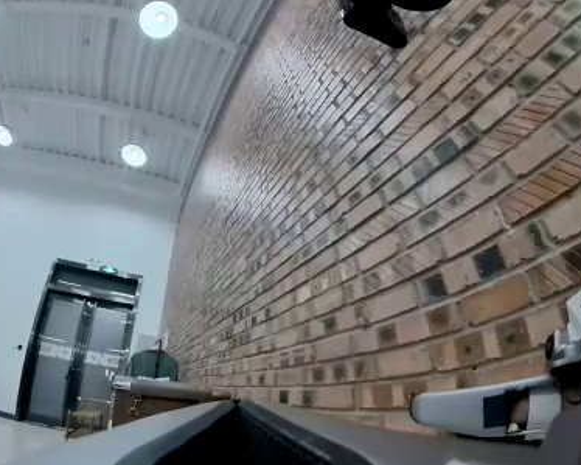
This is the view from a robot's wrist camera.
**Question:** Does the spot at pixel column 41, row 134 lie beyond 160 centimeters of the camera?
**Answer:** Yes.

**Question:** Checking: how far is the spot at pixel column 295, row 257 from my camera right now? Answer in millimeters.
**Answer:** About 815 millimeters.

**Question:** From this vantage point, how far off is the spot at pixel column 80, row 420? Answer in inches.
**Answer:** About 48.6 inches.

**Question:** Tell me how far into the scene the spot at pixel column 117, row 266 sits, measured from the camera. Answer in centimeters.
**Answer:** About 382.9 centimeters.

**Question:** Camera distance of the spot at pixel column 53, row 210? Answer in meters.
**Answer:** About 3.491 meters.

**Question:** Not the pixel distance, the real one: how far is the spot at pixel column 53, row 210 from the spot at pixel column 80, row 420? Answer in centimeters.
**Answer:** About 445.9 centimeters.

